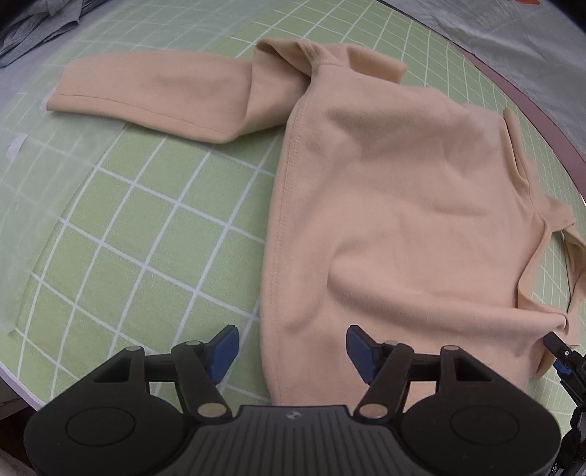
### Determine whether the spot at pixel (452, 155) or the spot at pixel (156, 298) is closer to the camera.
spot at pixel (156, 298)

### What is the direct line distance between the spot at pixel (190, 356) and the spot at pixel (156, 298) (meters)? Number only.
0.085

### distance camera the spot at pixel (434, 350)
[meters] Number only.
0.184

